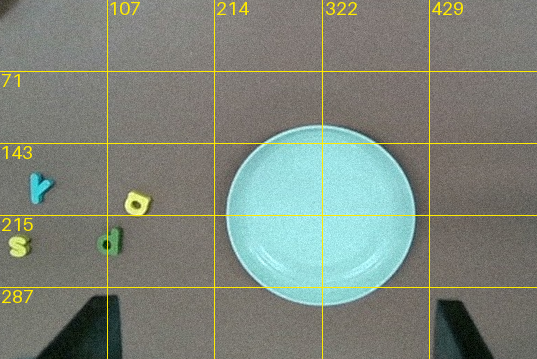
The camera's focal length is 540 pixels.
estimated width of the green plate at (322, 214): 20 cm.
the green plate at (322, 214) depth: 58 cm.
